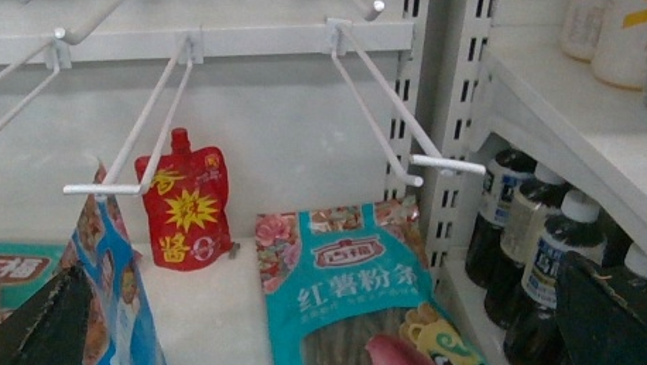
A gripper closing on the small red pouch at <185, 201> needs an opening of about 92 mm.
By my estimate, the small red pouch at <185, 201> is 633 mm from the camera.
